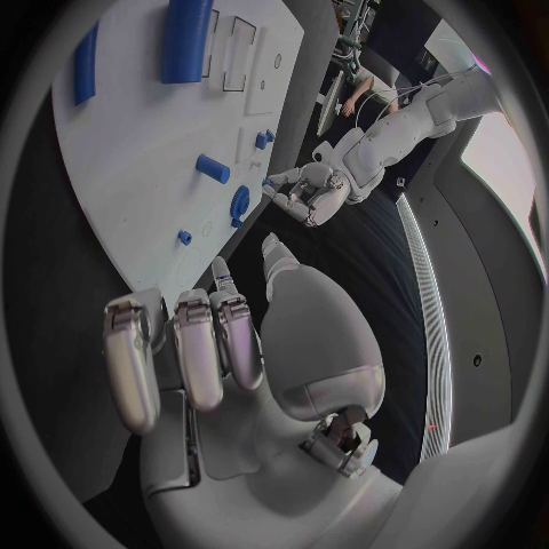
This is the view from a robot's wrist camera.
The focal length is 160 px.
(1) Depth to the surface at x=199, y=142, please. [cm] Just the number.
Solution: 13.7
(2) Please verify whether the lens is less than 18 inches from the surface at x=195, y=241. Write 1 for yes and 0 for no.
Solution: 1
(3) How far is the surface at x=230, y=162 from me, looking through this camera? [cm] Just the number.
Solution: 21.6
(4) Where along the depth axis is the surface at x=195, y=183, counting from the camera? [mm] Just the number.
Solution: 161
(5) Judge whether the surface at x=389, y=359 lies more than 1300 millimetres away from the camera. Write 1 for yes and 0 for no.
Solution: 0
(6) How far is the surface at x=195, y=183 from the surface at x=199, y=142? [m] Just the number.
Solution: 0.040
